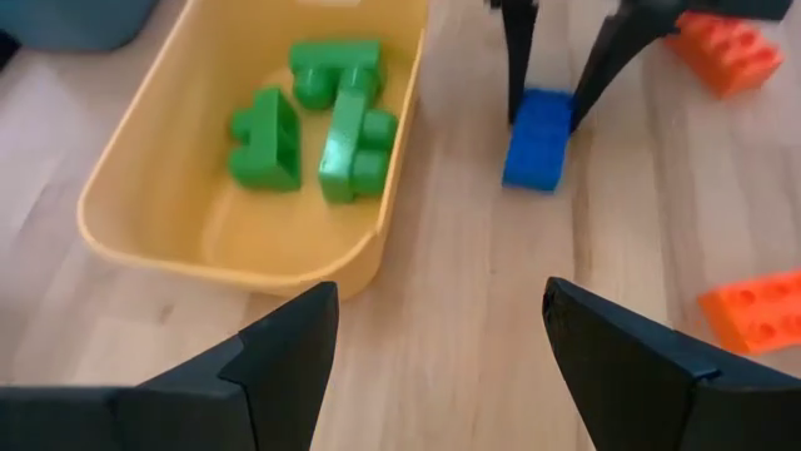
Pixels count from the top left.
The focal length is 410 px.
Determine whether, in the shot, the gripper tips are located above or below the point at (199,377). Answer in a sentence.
The gripper tips appear above the point at (199,377) in the shot.
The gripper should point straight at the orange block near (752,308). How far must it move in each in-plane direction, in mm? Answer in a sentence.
For a straight-on approach to the orange block near (752,308), shift the end effector 161 millimeters right and 49 millimeters down.
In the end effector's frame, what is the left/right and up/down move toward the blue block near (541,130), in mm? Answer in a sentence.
The end effector points straight at the blue block near (541,130) after shifting 74 millimeters right and 27 millimeters up.
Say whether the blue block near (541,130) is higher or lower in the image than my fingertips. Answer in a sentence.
In the image, the blue block near (541,130) appears higher than the fingertips.
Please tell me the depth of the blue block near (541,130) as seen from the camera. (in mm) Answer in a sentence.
Along the camera's viewing axis, the blue block near (541,130) is 249 millimeters out.
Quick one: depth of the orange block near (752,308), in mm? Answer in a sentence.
The orange block near (752,308) sits 197 millimeters from the camera.
